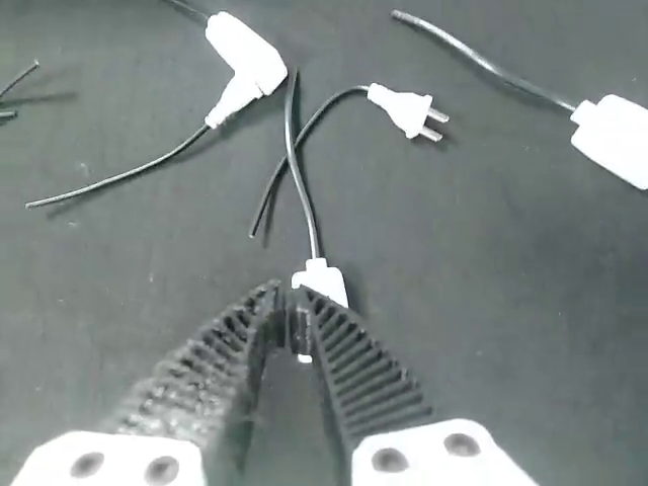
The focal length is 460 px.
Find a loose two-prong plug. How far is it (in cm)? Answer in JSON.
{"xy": [405, 105], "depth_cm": 27.5}
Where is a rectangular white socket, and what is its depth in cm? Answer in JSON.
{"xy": [616, 138], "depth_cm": 25.0}
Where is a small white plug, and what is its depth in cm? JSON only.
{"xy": [322, 278], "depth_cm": 25.6}
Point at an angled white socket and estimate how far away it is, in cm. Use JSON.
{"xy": [243, 57], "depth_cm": 27.8}
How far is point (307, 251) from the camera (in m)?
0.281
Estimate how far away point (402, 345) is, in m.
0.262
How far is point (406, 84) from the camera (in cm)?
29.0
